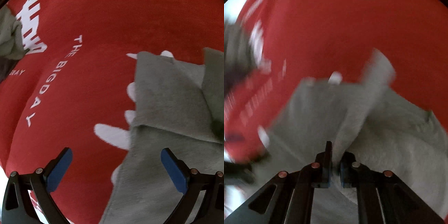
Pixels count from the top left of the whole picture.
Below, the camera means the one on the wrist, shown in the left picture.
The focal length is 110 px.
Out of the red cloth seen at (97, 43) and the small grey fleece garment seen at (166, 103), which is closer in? The small grey fleece garment
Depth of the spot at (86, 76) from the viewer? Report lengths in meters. Approx. 0.205 m
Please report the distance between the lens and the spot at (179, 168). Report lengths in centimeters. Approx. 6.4 cm
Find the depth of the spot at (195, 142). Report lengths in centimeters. Approx. 11.2 cm
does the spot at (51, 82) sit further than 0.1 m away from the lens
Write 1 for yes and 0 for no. 1
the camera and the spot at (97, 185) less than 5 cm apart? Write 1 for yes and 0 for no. 0
